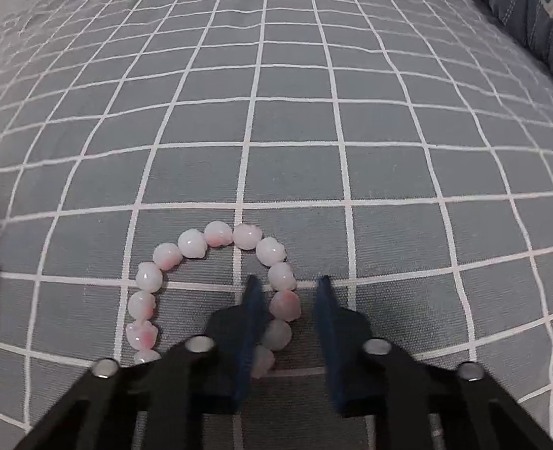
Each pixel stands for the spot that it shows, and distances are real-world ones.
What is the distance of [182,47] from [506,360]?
28.8 cm

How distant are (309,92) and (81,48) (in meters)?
0.227

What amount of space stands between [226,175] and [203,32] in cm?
16.0

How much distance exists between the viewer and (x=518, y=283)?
0.118 m

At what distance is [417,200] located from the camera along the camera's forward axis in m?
0.143

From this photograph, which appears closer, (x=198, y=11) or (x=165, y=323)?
(x=165, y=323)

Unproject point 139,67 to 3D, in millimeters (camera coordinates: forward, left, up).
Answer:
(197, 105, 117)

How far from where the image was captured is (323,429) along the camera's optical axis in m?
0.098

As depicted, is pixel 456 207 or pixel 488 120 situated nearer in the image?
pixel 456 207

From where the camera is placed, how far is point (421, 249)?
0.131 m

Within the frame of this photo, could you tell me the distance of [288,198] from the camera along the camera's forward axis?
5.63 inches

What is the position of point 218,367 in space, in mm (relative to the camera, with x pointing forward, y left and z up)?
(72, 15, -36)

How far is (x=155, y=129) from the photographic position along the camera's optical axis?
16.4 cm

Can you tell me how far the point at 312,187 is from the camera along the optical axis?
0.146 metres

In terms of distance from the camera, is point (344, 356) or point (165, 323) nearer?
point (344, 356)

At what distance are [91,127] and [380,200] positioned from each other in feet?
0.577

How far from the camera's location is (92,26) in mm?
241

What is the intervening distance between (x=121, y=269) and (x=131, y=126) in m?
0.089

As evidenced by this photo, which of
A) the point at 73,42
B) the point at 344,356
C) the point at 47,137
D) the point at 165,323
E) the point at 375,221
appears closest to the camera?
the point at 344,356

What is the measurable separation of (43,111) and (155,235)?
156mm

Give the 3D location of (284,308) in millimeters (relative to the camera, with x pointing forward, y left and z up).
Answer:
(111, -3, -30)

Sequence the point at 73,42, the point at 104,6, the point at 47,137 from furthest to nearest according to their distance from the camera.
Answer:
the point at 104,6 → the point at 73,42 → the point at 47,137

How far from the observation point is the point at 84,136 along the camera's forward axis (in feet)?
0.530
